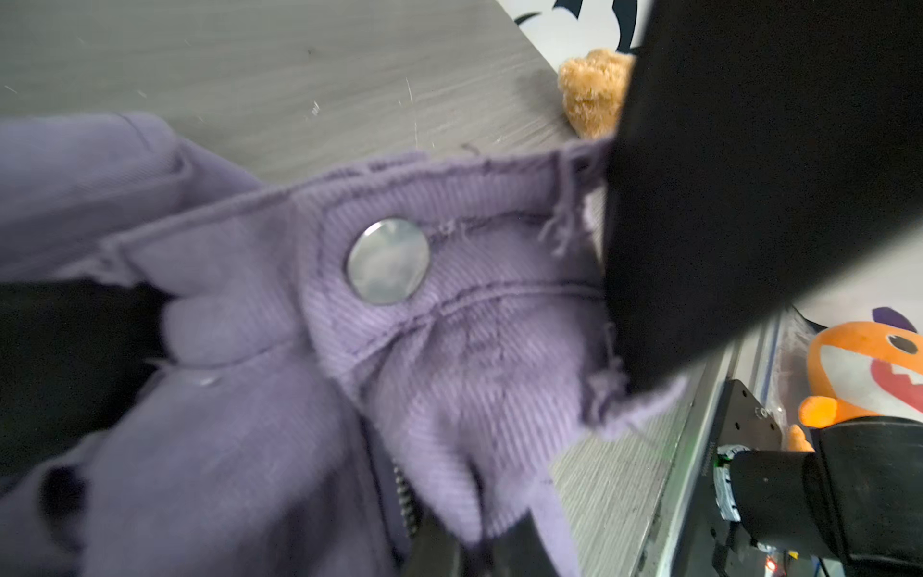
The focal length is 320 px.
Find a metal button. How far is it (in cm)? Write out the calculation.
Pixel: (389, 255)
Endpoints: (354, 243), (422, 280)
Size in the image = sqrt((422 - 354)**2 + (280 - 243)**2) = 77 px
Physical size ~ 1.8 cm
Depth = focal length * physical size / size in the image = 320 * 1.8 / 77 = 7.5 cm
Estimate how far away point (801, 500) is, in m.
0.221
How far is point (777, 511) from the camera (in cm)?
23.4
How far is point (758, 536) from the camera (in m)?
0.254
